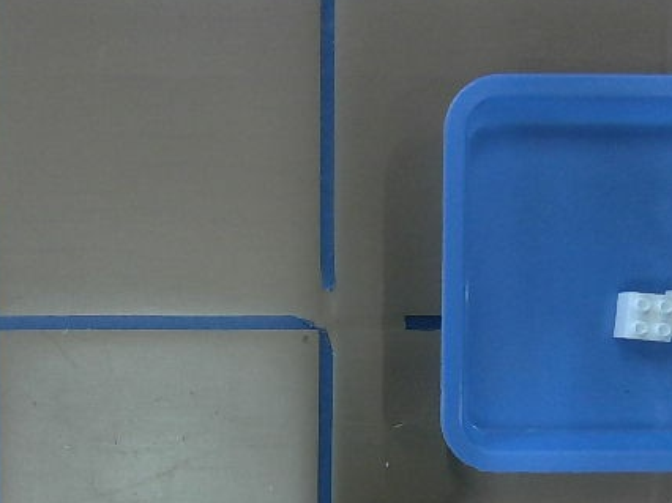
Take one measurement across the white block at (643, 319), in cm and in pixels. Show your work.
Actual span ≈ 3.1 cm
Endpoints: (642, 340), (646, 294)
Apparent span = sqrt((646 - 642)^2 + (340 - 294)^2) = 46 px
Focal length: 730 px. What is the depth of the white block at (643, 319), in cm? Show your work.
Depth = focal length * actual span / apparent span = 730 * 3.1 / 46 = 49.2 cm
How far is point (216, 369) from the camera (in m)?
0.520
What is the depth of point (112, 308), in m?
0.517
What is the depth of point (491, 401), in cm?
52.3
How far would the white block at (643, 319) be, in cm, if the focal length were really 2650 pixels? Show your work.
Depth = focal length * actual span / apparent span = 2650 * 3.1 / 46 = 178.6 cm
